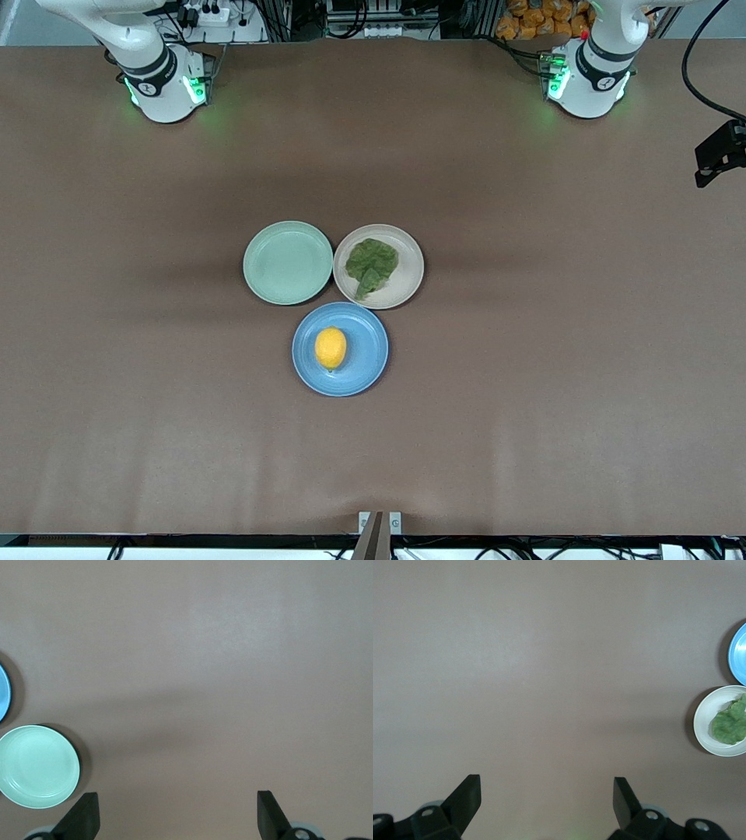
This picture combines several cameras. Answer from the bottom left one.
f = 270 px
Could you work out the distance between the point at (153, 698) and the point at (220, 692)? [centimetres] A rough figure will do. Just the number.
=> 15
What's the distance from my viewpoint to the point at (278, 787)? [centimetres] A rough figure will do. Just the number.
=> 62
From the camera's point of view, is the point at (187, 572) more than 20 cm away? True or false?
=> True.
